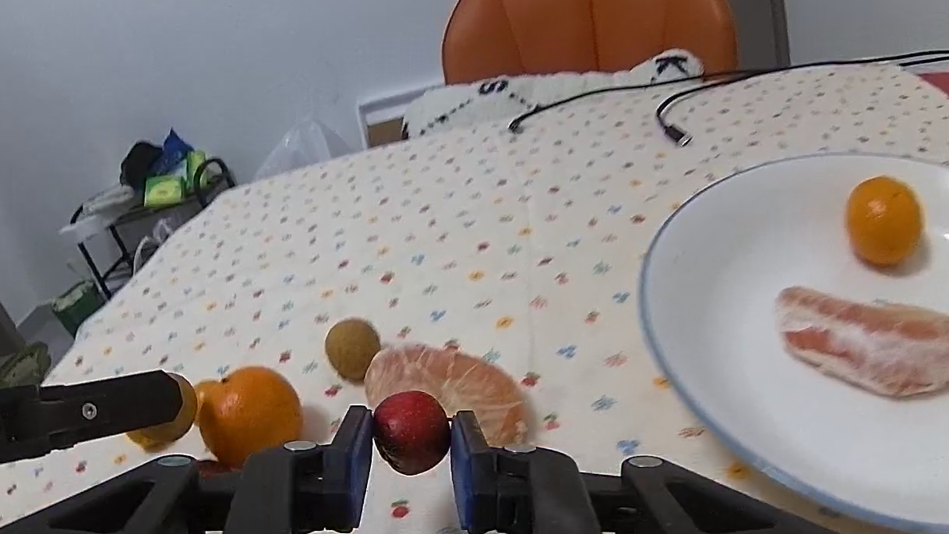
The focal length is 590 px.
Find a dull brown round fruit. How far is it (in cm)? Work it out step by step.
Location: (353, 342)
Edge pixels: (336, 371), (365, 320)
Apparent size = √((365 − 336)² + (371 − 320)²) = 59 px
True size ≈ 2.6 cm
Distance = focal length × true size / apparent size = 590 × 2.6 / 59 = 26.0 cm
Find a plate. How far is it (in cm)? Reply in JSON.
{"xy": [855, 443], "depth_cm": 14.0}
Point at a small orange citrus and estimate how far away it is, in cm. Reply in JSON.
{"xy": [881, 212], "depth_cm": 18.3}
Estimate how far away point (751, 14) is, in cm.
139.3
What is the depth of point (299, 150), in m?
1.591
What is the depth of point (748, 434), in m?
0.146
